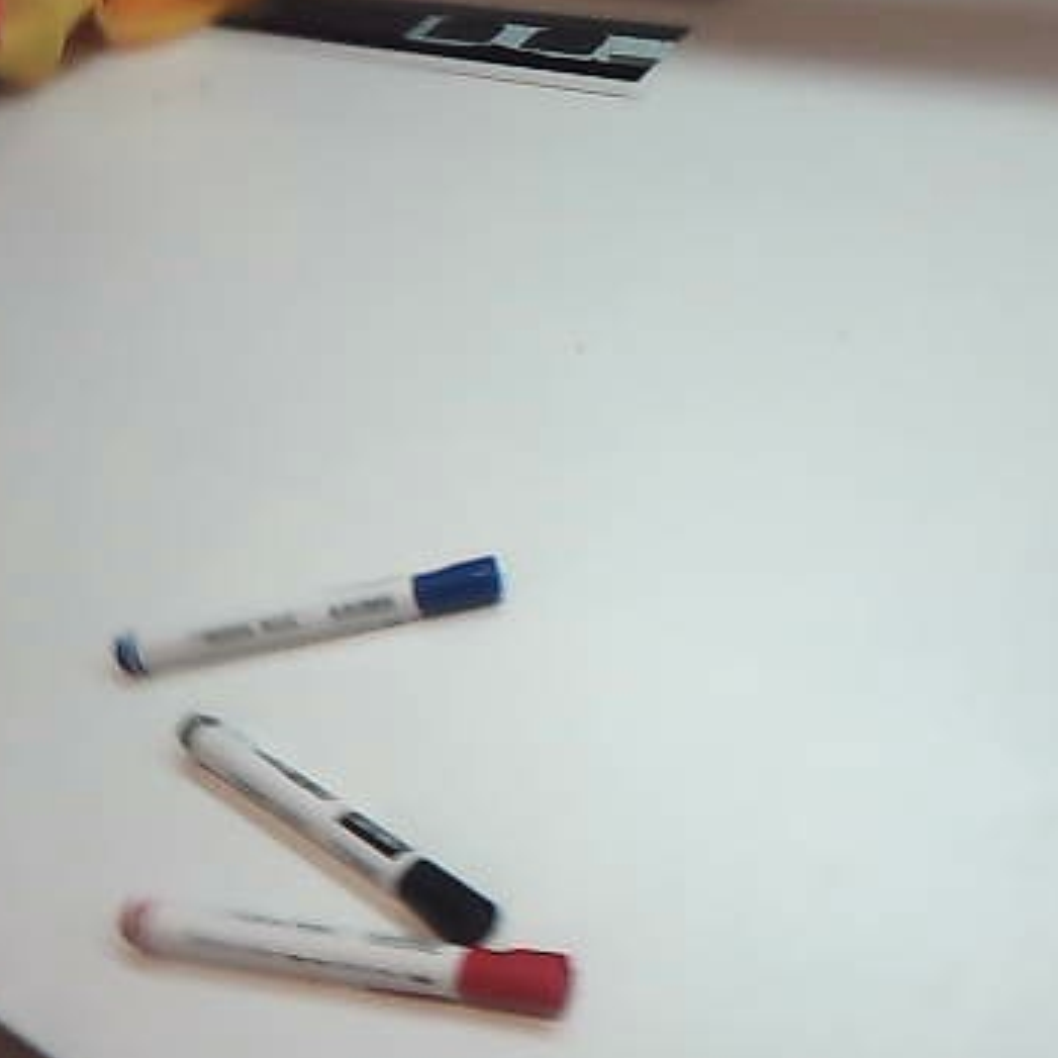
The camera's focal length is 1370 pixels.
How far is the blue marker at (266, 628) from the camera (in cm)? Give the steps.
Real span: about 14.6 cm
Endpoints: (120, 660), (502, 577)
Span in the image = sqrt((502 - 120)^2 + (660 - 577)^2) = 391 px
Distance from the camera = focal length * real span / span in the image = 1370 * 14.6 / 391 = 51.2 cm
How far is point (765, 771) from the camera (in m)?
0.44
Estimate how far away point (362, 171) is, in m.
0.76
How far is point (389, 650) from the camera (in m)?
0.51
